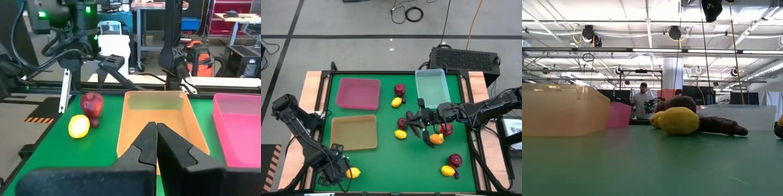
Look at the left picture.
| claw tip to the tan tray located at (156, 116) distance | 44 centimeters |
